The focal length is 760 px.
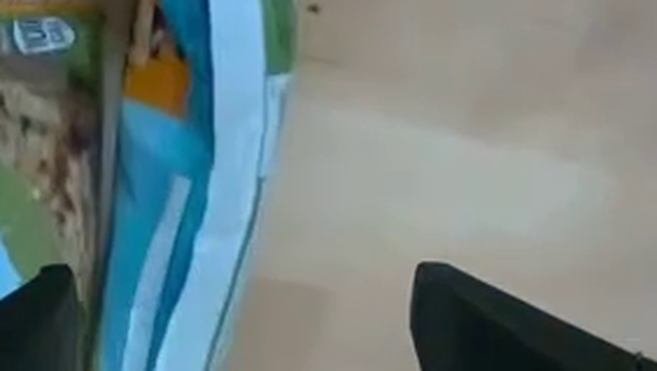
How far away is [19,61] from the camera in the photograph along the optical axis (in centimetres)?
12.8

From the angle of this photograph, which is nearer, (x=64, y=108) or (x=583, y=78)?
(x=64, y=108)

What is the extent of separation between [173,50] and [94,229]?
0.040 m

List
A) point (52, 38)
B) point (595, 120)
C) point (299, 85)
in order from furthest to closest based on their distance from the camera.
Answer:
point (595, 120), point (299, 85), point (52, 38)

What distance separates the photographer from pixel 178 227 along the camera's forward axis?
140 millimetres

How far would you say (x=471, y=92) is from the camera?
17.2 centimetres

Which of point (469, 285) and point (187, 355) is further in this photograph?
point (187, 355)

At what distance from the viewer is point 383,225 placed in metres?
0.179

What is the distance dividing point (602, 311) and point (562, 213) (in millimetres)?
32

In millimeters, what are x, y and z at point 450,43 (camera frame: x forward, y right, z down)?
(166, 25, -30)

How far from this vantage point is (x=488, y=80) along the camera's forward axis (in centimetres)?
17.2

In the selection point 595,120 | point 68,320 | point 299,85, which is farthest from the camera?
point 595,120

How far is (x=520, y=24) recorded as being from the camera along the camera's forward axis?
0.169 m

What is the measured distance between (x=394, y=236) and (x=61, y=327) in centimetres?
10.4

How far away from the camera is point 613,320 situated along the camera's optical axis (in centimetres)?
20.6

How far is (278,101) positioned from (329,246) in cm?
5.1

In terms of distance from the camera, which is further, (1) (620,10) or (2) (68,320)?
(1) (620,10)

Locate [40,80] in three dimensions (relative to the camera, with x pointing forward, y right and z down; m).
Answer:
(0.131, -0.052, -0.019)

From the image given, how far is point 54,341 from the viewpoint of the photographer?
0.277ft

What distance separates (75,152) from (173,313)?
0.036 m

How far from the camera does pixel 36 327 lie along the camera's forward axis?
0.257 feet

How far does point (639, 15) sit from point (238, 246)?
0.100 metres

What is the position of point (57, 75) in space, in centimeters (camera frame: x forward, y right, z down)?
(13.3, -4.9, -2.0)
